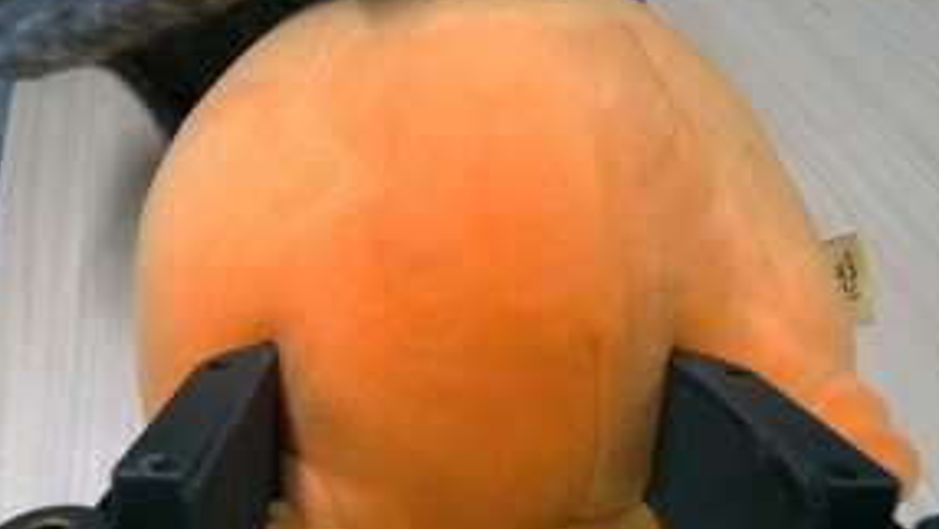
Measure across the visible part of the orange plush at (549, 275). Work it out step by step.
Actual span ≈ 8.1 cm
Edge pixels: (283, 413), (776, 159)
Span in the image = √((776 − 283)² + (413 − 159)²) = 555 px
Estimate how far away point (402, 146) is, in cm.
9.0
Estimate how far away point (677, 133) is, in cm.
9.3
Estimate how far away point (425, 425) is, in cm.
8.9
